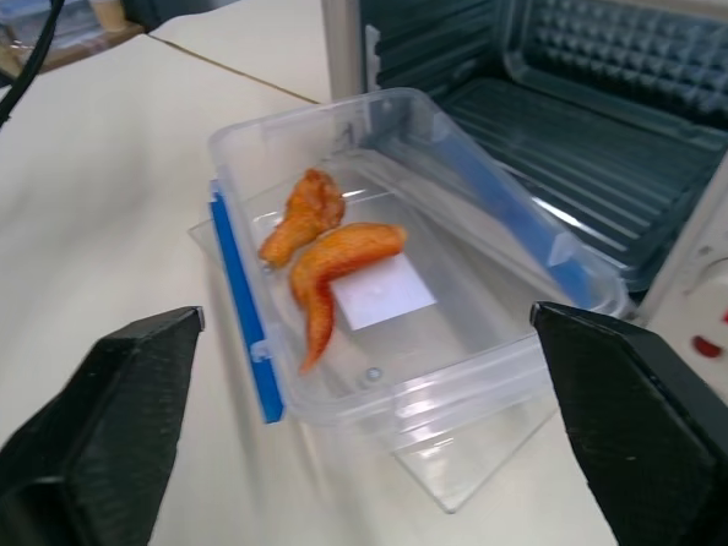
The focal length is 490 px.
Is the spot at pixel <130, 309> nearer the camera than the spot at pixel <324, 496>, or is it the reverse?
1) the spot at pixel <130, 309>
2) the spot at pixel <324, 496>
2)
need distance the spot at pixel <477, 475> to the spot at pixel <379, 92>
1) 26.9 centimeters
2) 10.2 centimeters
3) 43.6 centimeters
4) 16.6 centimeters
1)
Distance from camera to the spot at pixel <363, 370>: does it exceed 16 centimeters?
1) Yes
2) No
1)
Estimate, in the real 3D scene, the distance from the spot at pixel <625, 392> to the spot at pixel <363, 370>.
1) 7.7 centimeters
2) 20.9 centimeters
3) 12.7 centimeters
4) 4.7 centimeters
2)
Depth estimate for the spot at pixel <477, 475>, please.
1) 11.3 centimeters
2) 23.7 centimeters
3) 5.4 centimeters
2)
what is distance of the spot at pixel <379, 92> to the camera
1) 21.4 centimeters
2) 36.1 centimeters
3) 61.1 centimeters
2)
Which one is less deep in the scene, the spot at pixel <17, 36> or the spot at pixel <625, 392>?
1) the spot at pixel <625, 392>
2) the spot at pixel <17, 36>
1)
